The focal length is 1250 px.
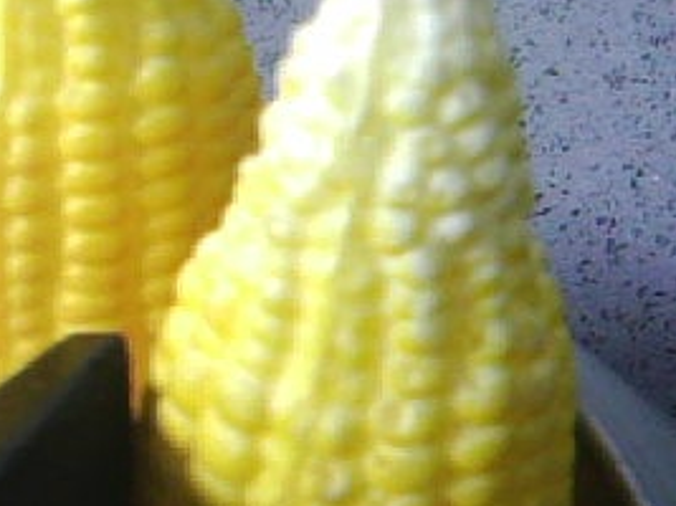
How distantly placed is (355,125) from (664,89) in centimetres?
22.1

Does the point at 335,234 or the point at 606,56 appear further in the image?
the point at 606,56

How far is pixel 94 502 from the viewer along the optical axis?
0.344ft

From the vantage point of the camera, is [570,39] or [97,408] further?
[570,39]

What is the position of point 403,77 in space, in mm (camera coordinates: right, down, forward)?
(5, -14, 96)

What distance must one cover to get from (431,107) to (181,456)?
0.04 m

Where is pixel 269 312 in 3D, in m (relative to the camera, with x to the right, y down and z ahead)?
(-0.005, 0.005, 0.101)

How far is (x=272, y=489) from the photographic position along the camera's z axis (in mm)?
103

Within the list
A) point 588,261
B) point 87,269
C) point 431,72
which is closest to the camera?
point 431,72

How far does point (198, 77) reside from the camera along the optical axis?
12.3 cm

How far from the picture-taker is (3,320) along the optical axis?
130 mm

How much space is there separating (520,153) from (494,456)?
2.5cm

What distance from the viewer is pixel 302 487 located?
10.2 cm

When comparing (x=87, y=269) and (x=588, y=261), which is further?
(x=588, y=261)

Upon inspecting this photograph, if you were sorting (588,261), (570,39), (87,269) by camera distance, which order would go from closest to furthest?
(87,269) < (588,261) < (570,39)

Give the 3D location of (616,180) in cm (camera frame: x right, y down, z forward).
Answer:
(6.7, -1.7, 29.7)

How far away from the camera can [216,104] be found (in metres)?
0.12

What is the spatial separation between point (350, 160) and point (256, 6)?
0.28 metres

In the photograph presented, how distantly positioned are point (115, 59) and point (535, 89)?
21.3cm

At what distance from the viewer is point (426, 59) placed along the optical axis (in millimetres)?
96

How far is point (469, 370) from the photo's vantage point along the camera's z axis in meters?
0.10

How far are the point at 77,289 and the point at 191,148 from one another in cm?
1.7

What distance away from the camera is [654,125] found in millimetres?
298
